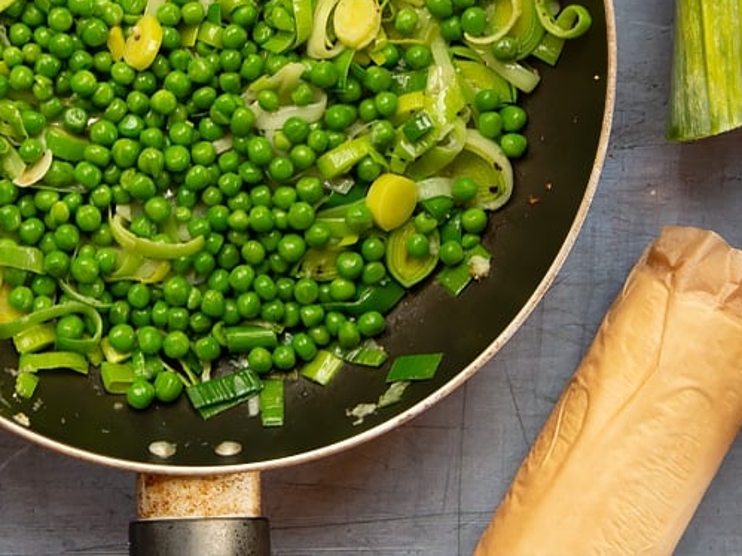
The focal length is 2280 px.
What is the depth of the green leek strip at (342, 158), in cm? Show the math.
Opposite edges: (320, 173), (371, 143)
Actual size ≈ 2.1 cm
Size in the image = √((371 - 320)² + (173 - 143)²) = 59 px
Distance from the camera = focal length × actual size / size in the image = 2280 × 2.1 / 59 = 81.2 cm
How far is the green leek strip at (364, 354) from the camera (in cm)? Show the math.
Opposite edges: (334, 349), (387, 356)
Actual size ≈ 2.0 cm
Size in the image = √((387 - 334)² + (356 - 349)²) = 53 px
Distance from the camera = focal length × actual size / size in the image = 2280 × 2.0 / 53 = 86.0 cm
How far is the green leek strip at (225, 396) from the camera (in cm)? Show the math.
Opposite edges: (191, 404), (260, 378)
Actual size ≈ 2.6 cm
Size in the image = √((260 - 191)² + (404 - 378)²) = 74 px
Distance from the camera = focal length × actual size / size in the image = 2280 × 2.6 / 74 = 80.1 cm
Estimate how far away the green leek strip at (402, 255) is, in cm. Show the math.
Opposite edges: (412, 224), (412, 287)
Actual size ≈ 2.3 cm
Size in the image = 287 - 224 = 63 px
Distance from the camera = focal length × actual size / size in the image = 2280 × 2.3 / 63 = 83.2 cm
